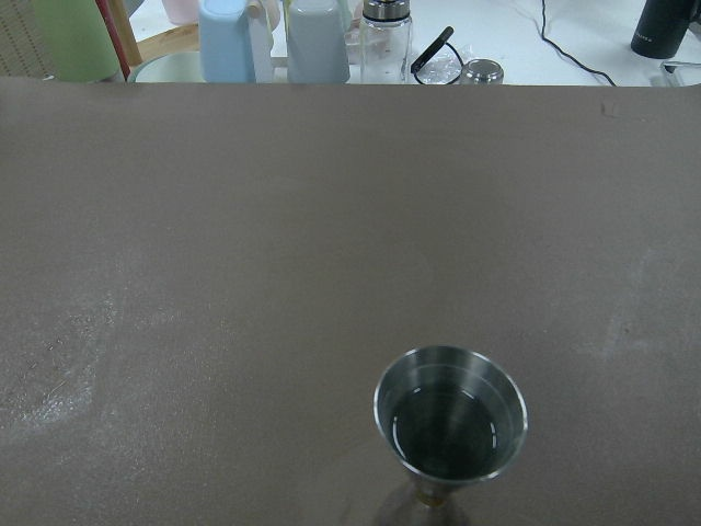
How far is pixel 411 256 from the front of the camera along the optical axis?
36.7cm

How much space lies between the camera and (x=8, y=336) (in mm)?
324

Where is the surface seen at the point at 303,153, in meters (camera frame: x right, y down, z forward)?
(-0.042, -0.100, 0.457)

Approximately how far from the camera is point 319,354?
31.1 cm

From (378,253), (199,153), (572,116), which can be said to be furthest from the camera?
(572,116)

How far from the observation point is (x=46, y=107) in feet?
1.710

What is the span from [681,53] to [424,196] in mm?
689

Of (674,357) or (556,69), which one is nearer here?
(674,357)

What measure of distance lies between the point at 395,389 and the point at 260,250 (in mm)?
222

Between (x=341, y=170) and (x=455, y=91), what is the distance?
0.176 meters

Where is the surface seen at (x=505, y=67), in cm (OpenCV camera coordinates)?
(24.0, -30.9, 79.3)

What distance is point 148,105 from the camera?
519mm

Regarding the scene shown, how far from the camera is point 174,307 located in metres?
0.339

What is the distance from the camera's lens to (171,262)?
36.7cm

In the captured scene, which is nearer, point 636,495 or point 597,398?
point 636,495

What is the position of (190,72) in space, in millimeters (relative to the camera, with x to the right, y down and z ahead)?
(-218, -261, 689)

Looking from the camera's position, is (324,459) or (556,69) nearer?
(324,459)

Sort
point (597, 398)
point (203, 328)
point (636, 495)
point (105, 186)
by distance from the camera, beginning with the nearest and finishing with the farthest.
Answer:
point (636, 495) < point (597, 398) < point (203, 328) < point (105, 186)

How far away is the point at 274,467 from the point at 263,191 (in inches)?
9.10

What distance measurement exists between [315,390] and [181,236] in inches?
6.71

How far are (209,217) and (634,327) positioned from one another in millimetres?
310

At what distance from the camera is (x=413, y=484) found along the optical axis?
256 mm

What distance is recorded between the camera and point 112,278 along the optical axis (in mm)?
357
